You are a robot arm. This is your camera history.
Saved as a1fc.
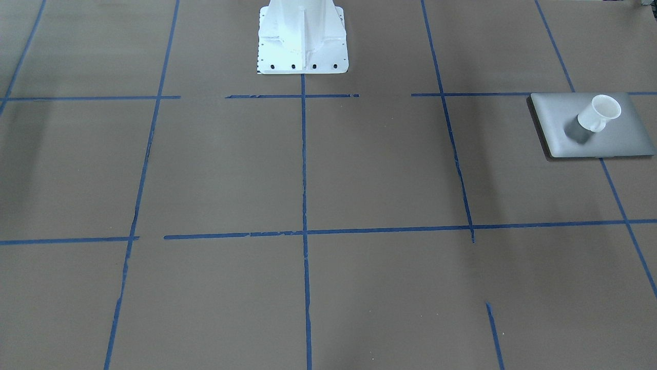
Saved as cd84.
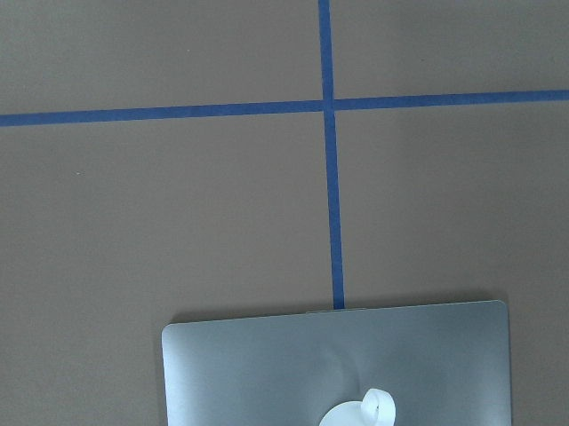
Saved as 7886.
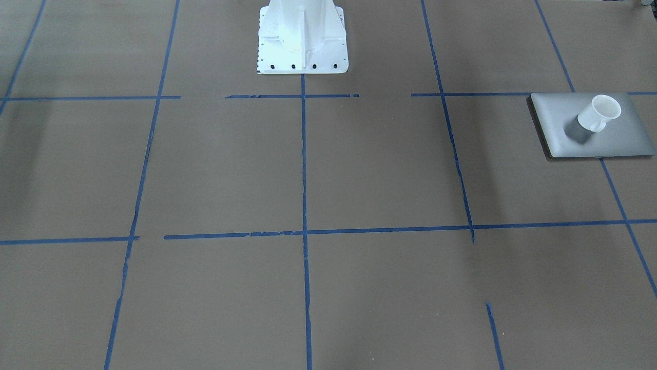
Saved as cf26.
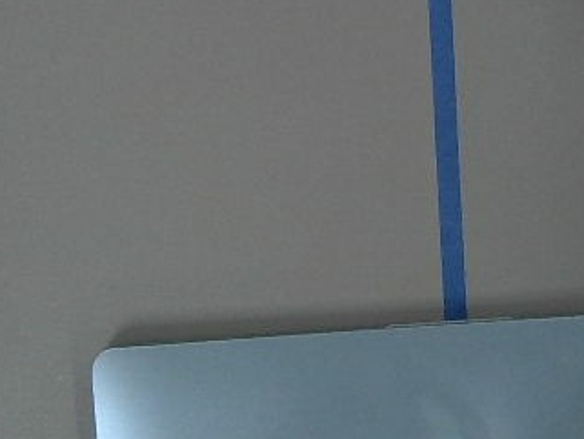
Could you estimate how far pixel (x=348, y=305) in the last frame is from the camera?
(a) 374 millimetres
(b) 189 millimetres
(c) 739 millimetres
(a) 374 millimetres

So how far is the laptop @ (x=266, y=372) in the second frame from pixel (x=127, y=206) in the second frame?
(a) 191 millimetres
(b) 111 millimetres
(a) 191 millimetres

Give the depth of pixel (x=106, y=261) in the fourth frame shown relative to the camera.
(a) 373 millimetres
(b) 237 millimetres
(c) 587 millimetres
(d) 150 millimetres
(a) 373 millimetres

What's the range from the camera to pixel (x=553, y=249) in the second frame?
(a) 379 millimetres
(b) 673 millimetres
(a) 379 millimetres

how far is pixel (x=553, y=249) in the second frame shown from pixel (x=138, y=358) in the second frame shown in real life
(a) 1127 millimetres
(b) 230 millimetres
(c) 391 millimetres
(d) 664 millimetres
(c) 391 millimetres

